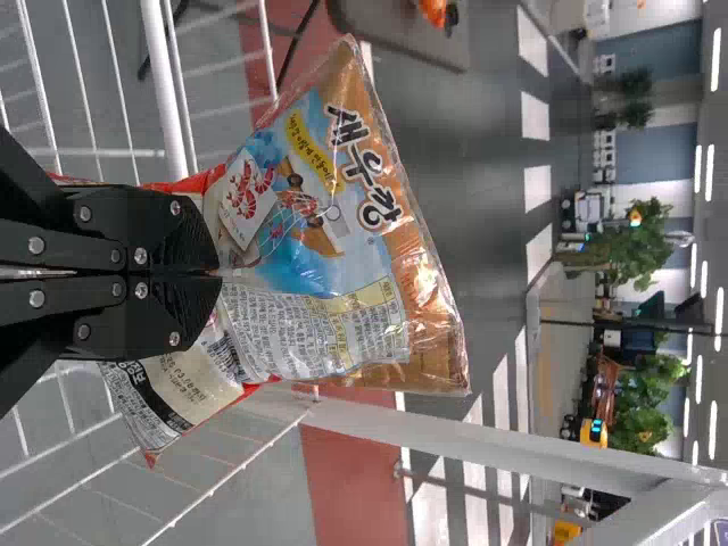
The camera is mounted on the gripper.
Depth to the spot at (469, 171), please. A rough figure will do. 142 in
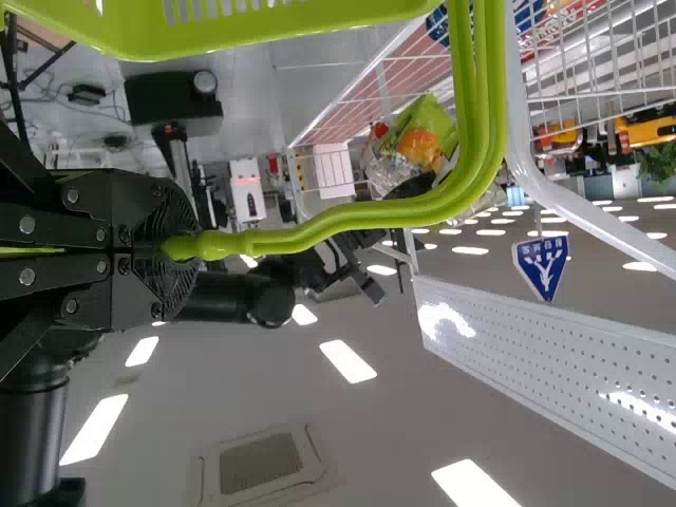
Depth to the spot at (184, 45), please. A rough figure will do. 12 in
